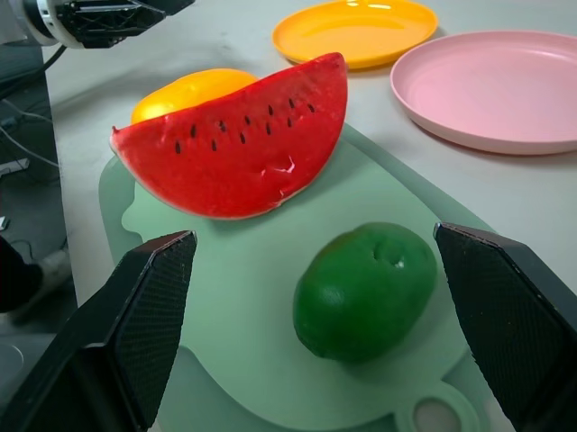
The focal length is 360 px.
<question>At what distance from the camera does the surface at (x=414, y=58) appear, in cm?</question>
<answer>35.0</answer>
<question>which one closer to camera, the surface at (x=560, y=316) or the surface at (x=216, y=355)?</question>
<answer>surface at (x=560, y=316)</answer>
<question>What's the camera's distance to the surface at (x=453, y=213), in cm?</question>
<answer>22.0</answer>
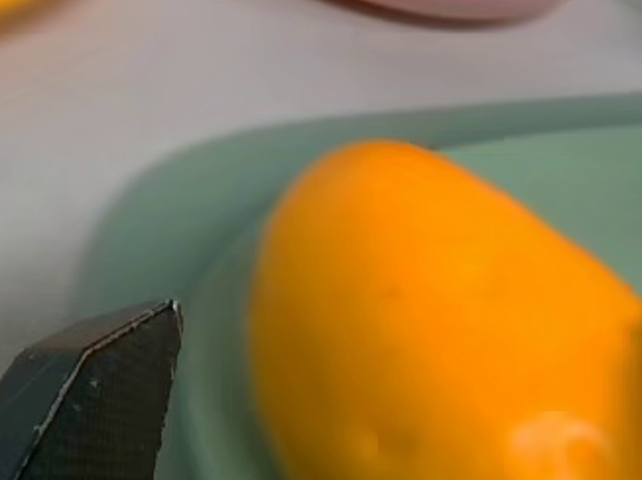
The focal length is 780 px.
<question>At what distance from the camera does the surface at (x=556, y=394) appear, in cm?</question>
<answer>9.0</answer>
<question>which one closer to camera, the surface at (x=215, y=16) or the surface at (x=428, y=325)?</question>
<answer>surface at (x=428, y=325)</answer>
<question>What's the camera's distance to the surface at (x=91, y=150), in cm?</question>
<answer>18.6</answer>
